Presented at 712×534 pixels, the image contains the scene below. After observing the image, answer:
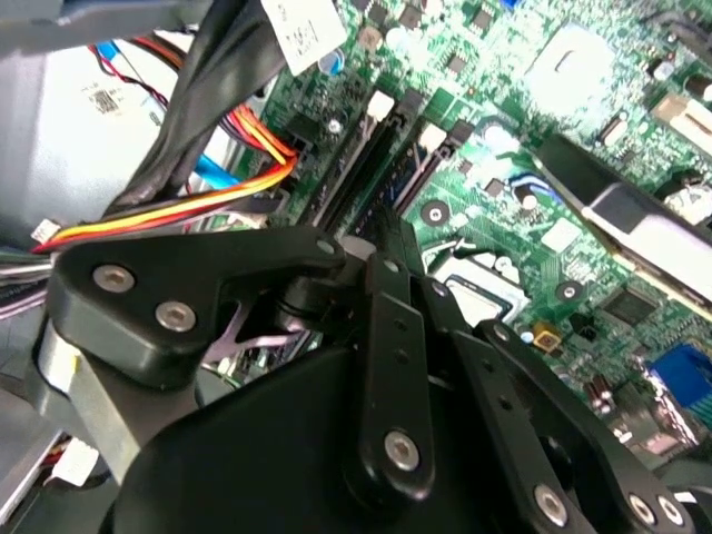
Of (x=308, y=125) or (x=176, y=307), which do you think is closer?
(x=176, y=307)

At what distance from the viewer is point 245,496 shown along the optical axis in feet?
0.183

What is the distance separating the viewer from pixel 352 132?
159 millimetres

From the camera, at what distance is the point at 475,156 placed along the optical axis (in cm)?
17.0

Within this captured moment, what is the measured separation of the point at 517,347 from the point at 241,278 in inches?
2.98

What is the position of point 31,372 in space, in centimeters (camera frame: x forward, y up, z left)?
(8.2, -2.0, 6.1)

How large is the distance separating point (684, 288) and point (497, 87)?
0.088 meters

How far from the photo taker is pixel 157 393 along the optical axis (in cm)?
7.3

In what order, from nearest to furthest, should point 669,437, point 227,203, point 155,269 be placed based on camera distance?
point 155,269, point 227,203, point 669,437

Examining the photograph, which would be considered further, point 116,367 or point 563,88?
point 563,88

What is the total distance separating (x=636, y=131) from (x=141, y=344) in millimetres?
178

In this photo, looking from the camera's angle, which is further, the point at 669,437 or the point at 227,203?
the point at 669,437

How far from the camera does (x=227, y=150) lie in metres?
0.177

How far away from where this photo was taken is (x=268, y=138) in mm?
133

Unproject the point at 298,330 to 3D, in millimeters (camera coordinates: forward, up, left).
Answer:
(114, -17, 14)

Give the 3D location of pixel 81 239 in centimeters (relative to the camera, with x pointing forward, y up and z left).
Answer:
(13.9, 0.8, 8.7)

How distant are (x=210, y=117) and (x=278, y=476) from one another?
3.08 inches

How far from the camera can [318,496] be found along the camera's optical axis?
0.198 feet

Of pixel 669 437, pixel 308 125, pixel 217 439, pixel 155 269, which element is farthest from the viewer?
pixel 669 437

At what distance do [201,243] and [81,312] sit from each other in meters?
0.030

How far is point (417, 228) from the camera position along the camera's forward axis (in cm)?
18.8

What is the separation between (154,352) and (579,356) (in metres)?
0.215

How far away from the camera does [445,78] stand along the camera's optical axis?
0.156 metres
